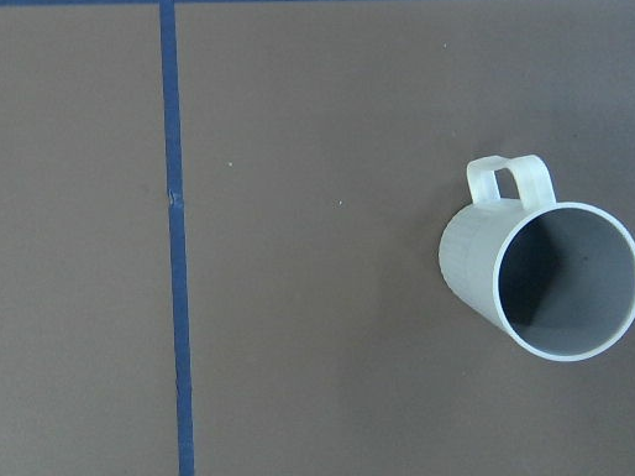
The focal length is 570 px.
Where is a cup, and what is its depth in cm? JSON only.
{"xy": [549, 268], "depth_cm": 38.3}
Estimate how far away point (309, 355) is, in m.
0.389
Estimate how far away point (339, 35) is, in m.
0.384
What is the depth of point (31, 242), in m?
0.373
